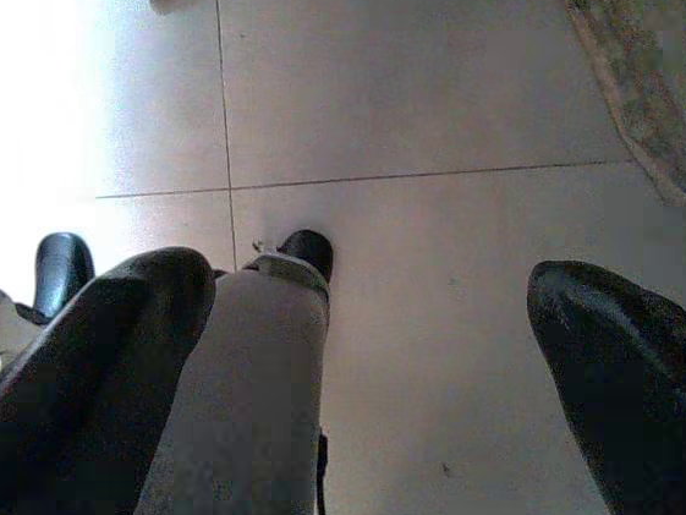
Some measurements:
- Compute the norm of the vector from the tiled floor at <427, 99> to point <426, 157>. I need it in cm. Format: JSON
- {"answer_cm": 6.8}
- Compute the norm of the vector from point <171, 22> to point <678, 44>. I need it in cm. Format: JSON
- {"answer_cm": 59.8}
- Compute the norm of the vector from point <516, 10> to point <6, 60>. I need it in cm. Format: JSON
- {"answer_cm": 61.1}
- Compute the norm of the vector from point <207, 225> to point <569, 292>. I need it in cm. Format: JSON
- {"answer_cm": 55.2}
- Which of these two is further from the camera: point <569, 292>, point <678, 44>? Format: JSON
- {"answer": "point <678, 44>"}
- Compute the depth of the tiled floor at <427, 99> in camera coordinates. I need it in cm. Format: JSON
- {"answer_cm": 58.6}
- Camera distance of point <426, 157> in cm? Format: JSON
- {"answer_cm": 59.5}
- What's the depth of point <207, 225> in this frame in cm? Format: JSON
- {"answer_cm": 59.8}
